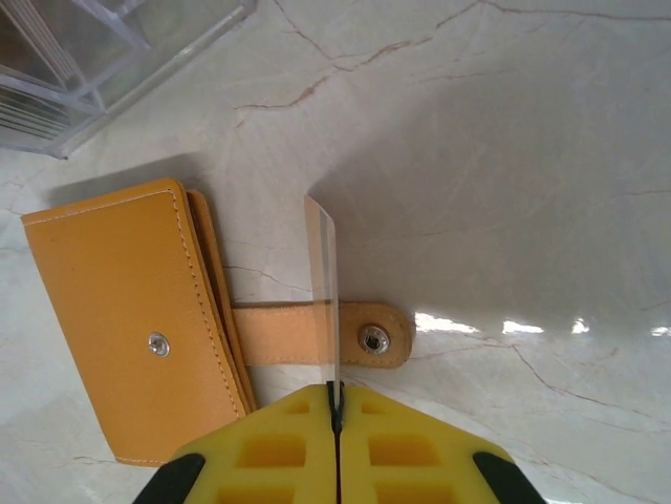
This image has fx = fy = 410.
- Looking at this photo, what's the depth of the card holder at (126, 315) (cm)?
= 14.2
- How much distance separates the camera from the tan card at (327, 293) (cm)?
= 12.7
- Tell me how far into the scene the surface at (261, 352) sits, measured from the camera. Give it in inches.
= 5.6
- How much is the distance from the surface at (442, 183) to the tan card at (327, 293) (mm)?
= 47
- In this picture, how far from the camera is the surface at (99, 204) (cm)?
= 13.3
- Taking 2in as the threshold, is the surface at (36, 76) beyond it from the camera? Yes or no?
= yes
